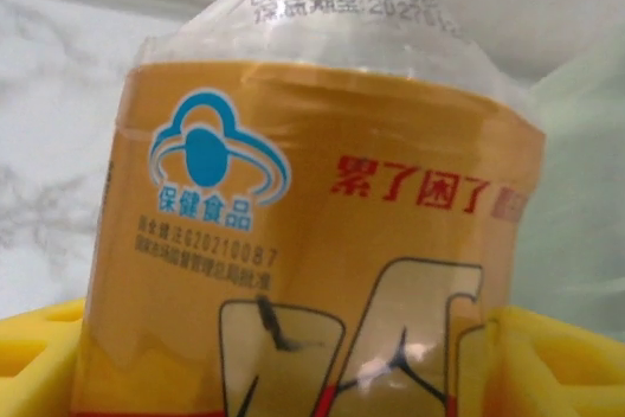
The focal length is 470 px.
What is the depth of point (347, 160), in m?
0.055
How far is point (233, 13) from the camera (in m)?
0.068
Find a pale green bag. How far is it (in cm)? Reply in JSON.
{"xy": [584, 248], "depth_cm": 12.3}
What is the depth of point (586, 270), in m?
0.122
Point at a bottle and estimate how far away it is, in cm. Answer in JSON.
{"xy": [326, 162], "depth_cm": 5.5}
